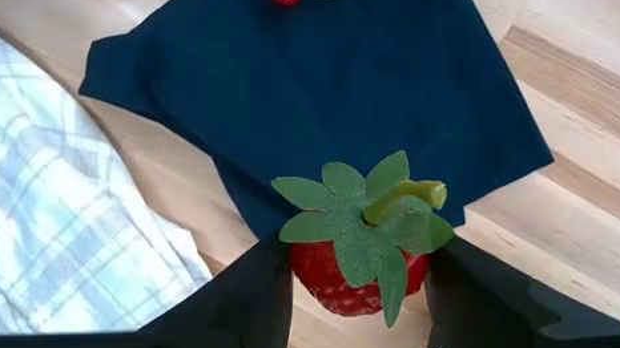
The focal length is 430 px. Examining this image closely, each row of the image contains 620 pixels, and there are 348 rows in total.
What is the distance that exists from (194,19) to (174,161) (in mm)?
105

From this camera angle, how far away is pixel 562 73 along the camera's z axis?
0.856ft

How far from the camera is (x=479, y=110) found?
0.273 m

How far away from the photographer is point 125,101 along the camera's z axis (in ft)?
0.917

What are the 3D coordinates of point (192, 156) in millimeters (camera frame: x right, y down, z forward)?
(-86, -13, 319)

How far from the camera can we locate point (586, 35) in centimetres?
25.3

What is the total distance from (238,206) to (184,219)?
5.5 cm

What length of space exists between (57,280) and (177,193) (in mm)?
123

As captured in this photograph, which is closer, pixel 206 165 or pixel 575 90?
pixel 575 90

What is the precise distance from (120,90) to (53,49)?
0.087 m

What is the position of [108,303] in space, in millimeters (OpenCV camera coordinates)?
(-156, 101, 339)

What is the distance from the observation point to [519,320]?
0.200 ft

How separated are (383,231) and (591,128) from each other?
0.242m

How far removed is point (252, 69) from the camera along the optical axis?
27.6cm

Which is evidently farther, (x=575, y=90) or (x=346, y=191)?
(x=575, y=90)

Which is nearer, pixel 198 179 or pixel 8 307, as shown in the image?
pixel 198 179

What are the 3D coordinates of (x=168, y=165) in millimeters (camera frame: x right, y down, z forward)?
(-105, -7, 325)

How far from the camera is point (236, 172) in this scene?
0.959 feet

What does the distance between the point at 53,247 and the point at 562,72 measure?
0.377 meters

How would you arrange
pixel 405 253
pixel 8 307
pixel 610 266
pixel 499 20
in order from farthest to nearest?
1. pixel 8 307
2. pixel 610 266
3. pixel 499 20
4. pixel 405 253

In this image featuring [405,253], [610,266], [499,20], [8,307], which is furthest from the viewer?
[8,307]

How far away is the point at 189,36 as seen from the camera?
10.59 inches

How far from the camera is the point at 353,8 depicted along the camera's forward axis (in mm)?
270
